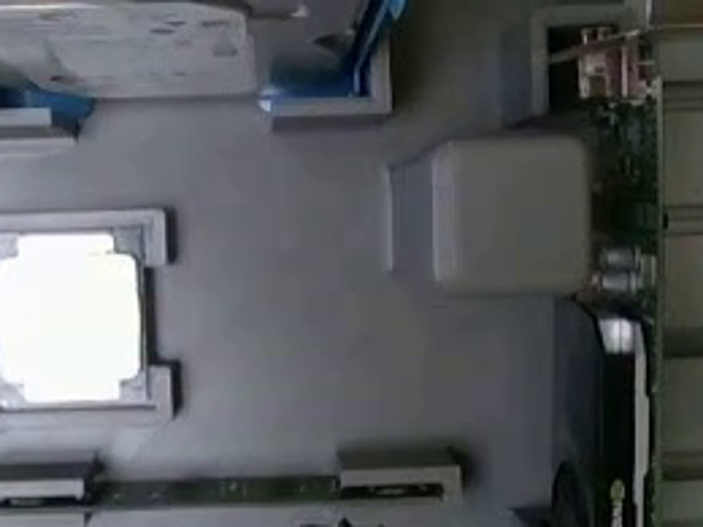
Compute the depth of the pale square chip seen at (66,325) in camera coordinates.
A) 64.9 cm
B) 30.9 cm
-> B
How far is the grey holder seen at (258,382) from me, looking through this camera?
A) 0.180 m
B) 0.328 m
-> B
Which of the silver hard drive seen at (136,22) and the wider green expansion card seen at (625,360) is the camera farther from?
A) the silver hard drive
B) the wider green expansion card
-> B
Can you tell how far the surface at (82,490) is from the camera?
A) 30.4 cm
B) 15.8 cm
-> A
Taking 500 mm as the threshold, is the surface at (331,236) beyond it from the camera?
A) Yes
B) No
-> B
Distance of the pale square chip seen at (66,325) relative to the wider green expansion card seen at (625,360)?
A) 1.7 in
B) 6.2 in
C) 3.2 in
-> B
